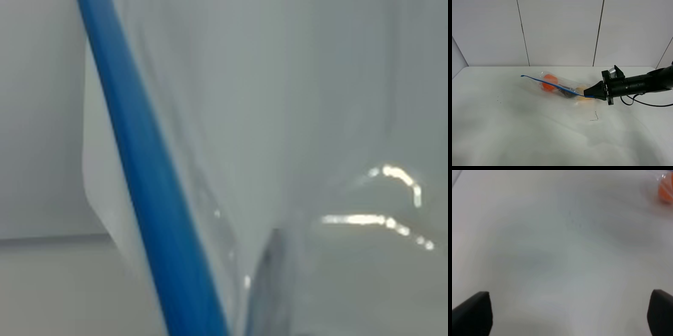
Let me know the depth of the spot at (5, 110). Use a full sentence.
By my estimate, the spot at (5, 110) is 89.2 centimeters from the camera.
Tell me the distance between the camera and the spot at (4, 232). Use a full sentence.
The distance from the camera to the spot at (4, 232) comes out to 98.2 centimeters.
In this image, which is closer: the spot at (110, 189) or the spot at (34, 299)? Use a full sentence.
Between the spot at (110, 189) and the spot at (34, 299), the lens is nearest to the spot at (110, 189).
At what distance from the camera does the spot at (77, 77) appear? Use a full sentence.
The spot at (77, 77) is at a depth of 89.5 centimeters.
